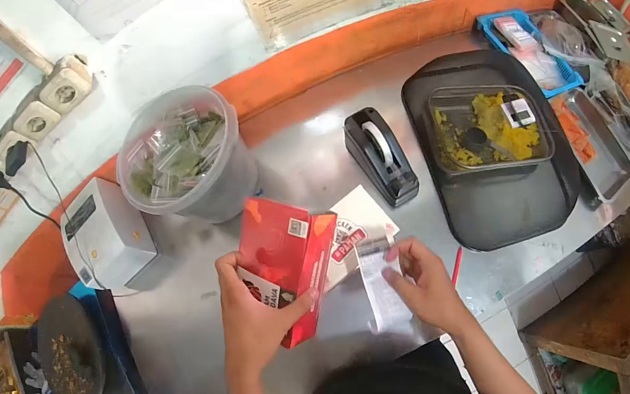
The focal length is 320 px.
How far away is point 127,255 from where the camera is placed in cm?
64.4

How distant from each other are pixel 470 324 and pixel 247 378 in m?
0.290

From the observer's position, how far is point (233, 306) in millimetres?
341

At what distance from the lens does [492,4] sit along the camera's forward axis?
0.725 metres

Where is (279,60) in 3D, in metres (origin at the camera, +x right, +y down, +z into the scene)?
(-0.082, -0.312, 0.684)

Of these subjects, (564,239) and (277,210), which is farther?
(564,239)

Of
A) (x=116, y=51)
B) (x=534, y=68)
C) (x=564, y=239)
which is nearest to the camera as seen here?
(x=116, y=51)

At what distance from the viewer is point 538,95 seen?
0.612m

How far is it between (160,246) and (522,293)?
1.568 m

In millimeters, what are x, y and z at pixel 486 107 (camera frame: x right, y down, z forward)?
(406, -232, 683)

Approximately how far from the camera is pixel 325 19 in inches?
24.52

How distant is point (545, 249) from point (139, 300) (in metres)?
1.031

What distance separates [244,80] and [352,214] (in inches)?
15.69

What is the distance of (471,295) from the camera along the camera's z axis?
593 mm

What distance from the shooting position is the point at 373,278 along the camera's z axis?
42.9 cm

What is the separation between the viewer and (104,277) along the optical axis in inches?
25.22

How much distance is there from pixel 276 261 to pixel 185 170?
0.991 ft

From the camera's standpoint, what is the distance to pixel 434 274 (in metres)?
0.383

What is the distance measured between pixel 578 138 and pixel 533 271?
0.393 metres

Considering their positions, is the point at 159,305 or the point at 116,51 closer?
the point at 116,51

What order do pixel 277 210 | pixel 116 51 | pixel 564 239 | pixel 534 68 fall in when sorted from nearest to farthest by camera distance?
pixel 277 210 < pixel 116 51 < pixel 564 239 < pixel 534 68

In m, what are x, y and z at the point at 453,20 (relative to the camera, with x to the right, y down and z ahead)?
(0.371, -0.512, 0.749)

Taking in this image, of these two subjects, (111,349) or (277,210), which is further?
(111,349)
